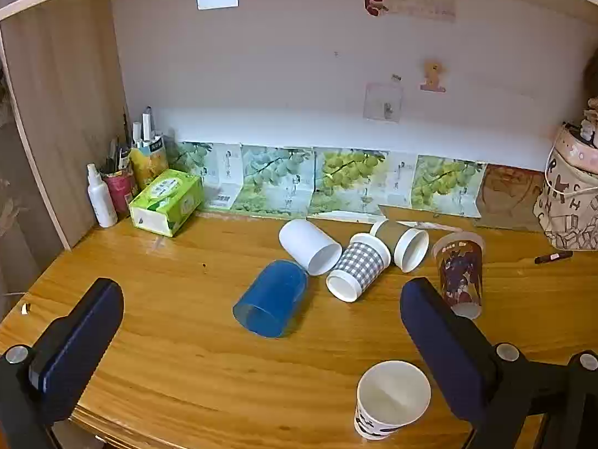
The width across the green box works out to one hundred forty-two millimetres.
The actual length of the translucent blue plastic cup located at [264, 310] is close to one hundred nine millimetres.
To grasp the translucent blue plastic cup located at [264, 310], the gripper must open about sixty-five millimetres.
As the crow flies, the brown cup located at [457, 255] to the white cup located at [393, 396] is two hundred forty-five millimetres.
